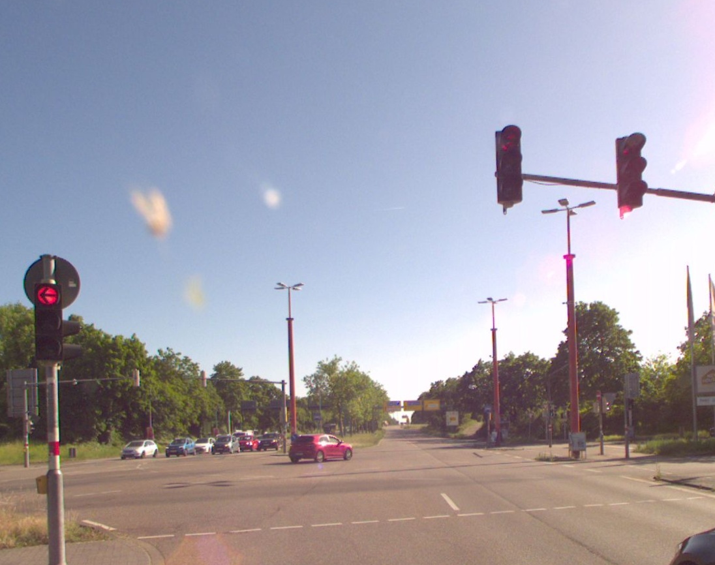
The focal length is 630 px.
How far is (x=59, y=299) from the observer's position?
6.87 m

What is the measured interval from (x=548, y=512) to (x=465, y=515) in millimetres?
1634

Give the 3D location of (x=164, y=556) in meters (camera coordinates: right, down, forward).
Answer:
(-2.50, 3.45, 7.63)

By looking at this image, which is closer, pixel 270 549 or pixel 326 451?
pixel 270 549

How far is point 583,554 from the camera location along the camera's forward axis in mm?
7235

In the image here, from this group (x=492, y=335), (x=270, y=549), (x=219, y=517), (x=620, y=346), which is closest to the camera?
(x=270, y=549)

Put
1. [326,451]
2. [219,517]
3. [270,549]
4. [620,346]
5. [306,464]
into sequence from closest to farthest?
[270,549]
[219,517]
[306,464]
[326,451]
[620,346]

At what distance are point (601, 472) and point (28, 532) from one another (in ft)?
57.0

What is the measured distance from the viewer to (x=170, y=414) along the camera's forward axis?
247 feet

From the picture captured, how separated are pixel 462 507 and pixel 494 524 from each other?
227 cm

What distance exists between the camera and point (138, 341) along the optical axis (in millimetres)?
67436

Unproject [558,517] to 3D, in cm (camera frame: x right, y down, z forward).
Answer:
(352, 399, 1040)

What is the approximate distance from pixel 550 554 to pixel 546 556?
135 mm

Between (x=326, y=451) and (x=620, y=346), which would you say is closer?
(x=326, y=451)

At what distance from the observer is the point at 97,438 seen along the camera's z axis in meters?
66.2

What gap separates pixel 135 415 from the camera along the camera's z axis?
7198cm

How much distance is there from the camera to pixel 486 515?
10.8m

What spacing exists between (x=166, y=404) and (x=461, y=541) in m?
72.2

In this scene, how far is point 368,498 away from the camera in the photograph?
13740 millimetres

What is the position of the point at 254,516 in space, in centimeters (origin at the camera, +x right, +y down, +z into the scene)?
(-196, 432, 1137)

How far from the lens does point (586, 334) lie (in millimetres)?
64229

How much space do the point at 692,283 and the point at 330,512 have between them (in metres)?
30.5

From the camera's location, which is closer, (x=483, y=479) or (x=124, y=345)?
(x=483, y=479)
